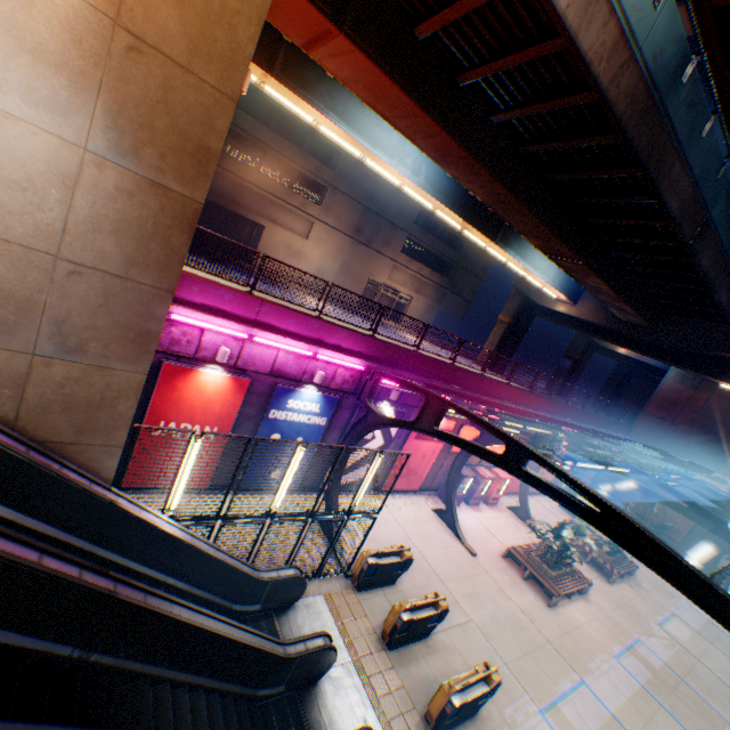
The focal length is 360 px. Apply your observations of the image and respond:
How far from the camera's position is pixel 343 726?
8.13m

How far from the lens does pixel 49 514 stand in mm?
5988

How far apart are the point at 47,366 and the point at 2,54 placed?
3884mm

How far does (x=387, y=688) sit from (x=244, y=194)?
1197 inches

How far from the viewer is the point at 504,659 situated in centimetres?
1180

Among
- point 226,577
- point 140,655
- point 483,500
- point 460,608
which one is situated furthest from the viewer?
point 483,500

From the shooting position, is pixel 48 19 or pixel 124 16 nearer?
pixel 48 19

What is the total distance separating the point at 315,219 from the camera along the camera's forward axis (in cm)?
3159

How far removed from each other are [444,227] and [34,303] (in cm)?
3938

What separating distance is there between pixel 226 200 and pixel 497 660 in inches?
1227

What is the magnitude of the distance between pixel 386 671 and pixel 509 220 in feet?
55.0

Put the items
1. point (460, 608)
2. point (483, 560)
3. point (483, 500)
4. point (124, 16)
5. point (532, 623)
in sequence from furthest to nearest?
point (483, 500) > point (483, 560) > point (532, 623) > point (460, 608) > point (124, 16)

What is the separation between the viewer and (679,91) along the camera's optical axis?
10.1 meters

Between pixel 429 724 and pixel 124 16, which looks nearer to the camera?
pixel 124 16

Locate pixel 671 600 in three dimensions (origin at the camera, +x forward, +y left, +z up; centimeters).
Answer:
(2089, -1753, -1348)

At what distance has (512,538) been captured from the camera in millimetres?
19469

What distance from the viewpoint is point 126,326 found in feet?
19.2

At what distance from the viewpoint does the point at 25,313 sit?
203 inches

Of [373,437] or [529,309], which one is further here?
[529,309]

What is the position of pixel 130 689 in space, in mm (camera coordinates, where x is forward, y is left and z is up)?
(5445, 3497, -4841)

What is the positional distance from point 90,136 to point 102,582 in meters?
5.94

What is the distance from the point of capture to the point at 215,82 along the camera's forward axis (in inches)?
202

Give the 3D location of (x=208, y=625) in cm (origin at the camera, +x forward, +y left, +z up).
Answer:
(618, 265, -441)
